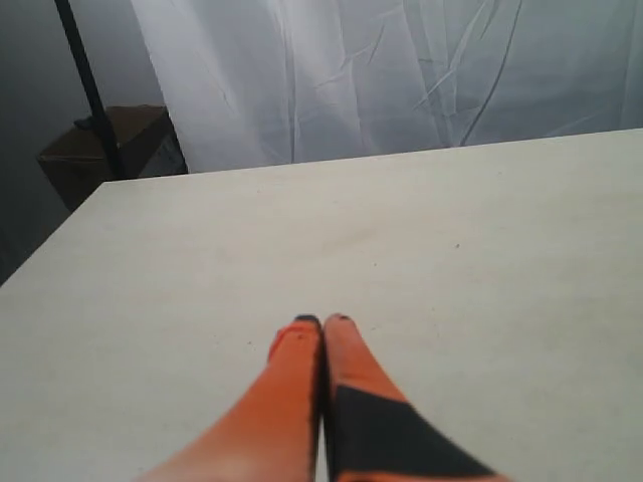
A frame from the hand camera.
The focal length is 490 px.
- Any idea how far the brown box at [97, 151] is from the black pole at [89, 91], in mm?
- ~122 millimeters.
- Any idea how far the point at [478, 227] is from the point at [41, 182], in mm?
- ~954 millimeters.
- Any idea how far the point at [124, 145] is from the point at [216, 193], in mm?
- ~304 millimeters.
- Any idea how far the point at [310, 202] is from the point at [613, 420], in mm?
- ~388 millimeters.
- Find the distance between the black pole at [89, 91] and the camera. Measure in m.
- ~0.774 meters.
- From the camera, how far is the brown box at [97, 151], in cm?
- ~86.2 centimeters.
